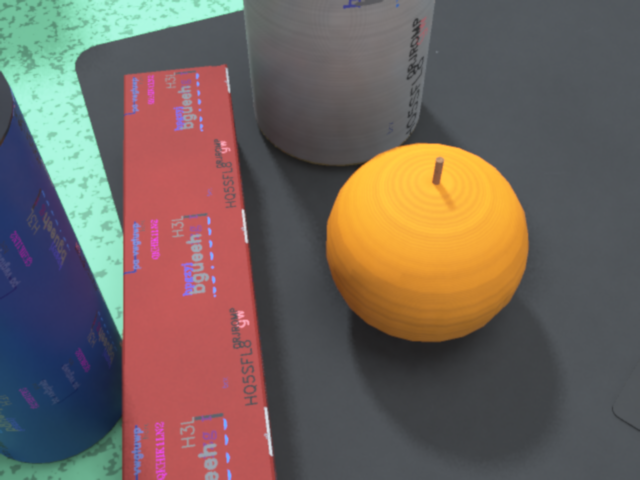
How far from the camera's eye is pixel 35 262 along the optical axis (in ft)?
0.588

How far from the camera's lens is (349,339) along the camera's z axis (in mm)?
273

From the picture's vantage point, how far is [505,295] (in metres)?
0.241

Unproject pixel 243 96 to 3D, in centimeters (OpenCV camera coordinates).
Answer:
(-3.5, -6.6, 34.8)

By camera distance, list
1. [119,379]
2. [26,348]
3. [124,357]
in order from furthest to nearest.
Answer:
[119,379] > [124,357] > [26,348]

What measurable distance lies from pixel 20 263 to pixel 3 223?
14 mm

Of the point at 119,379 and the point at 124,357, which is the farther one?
the point at 119,379

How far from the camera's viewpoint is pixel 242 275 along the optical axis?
0.780 feet

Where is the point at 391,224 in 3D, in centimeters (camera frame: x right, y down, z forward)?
(2.2, -0.5, 23.0)

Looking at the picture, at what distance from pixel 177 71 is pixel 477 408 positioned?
16.8 centimetres

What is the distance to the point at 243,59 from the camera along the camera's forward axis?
36.4cm

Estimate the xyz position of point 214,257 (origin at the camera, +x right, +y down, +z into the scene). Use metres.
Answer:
(-0.034, 0.006, 0.242)

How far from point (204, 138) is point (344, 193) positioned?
0.059 metres

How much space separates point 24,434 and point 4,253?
3.16 inches

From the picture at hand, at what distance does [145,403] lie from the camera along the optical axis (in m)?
0.212

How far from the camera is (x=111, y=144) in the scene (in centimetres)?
33.1

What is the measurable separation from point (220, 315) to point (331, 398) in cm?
5.5

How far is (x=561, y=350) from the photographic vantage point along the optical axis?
0.270m

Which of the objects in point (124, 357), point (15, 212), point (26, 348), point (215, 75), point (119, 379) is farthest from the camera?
point (215, 75)

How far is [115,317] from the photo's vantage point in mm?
281

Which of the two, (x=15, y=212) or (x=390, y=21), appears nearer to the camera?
(x=15, y=212)

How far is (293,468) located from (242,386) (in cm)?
4.6

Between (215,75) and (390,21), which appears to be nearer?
(390,21)
